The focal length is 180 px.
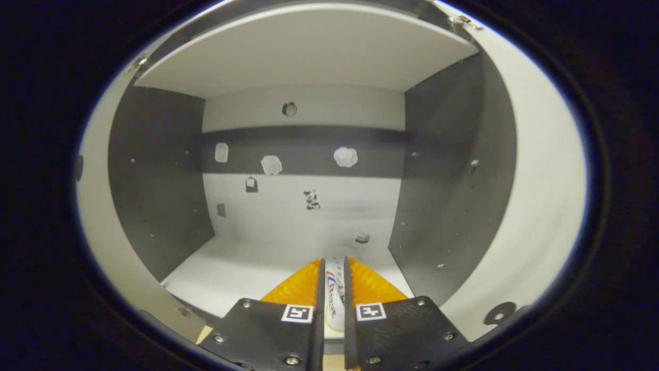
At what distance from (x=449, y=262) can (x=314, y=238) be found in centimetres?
31.4

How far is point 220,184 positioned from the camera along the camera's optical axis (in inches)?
14.45

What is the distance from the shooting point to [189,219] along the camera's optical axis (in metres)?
0.302

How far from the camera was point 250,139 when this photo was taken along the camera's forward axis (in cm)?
34.1

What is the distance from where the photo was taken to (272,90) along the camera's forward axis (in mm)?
312

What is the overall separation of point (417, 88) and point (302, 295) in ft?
1.246

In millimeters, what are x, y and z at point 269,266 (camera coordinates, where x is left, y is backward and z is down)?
(134, -319, 203)

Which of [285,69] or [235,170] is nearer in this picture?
[285,69]

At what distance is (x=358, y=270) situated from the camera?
11.3 cm

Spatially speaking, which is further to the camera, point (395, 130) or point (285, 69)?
point (395, 130)

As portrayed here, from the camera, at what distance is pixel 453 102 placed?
155 mm

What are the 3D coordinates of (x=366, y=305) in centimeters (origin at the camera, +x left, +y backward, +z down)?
(-1.7, -6.2, 6.6)

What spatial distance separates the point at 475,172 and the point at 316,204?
0.317 meters

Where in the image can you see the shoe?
(334, 299)

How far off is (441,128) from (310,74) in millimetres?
252

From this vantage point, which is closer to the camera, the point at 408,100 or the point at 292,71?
the point at 292,71

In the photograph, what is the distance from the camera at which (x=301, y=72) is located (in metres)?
0.246

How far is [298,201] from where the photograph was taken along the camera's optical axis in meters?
0.379
